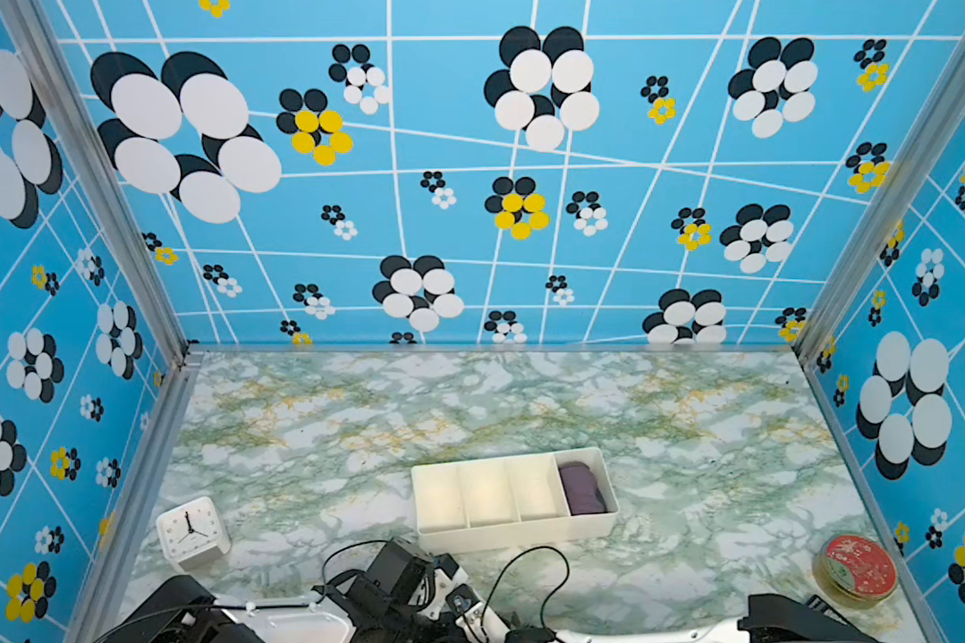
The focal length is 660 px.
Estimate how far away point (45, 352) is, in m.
0.88
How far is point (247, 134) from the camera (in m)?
0.95
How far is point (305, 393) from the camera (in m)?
1.16
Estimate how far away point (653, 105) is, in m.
0.92
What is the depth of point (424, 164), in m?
0.99
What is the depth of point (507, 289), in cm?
117.8
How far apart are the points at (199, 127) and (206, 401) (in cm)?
44.6
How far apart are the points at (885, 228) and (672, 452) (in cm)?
47.4
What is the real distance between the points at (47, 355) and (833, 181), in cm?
116.2
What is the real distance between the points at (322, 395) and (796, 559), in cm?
79.6
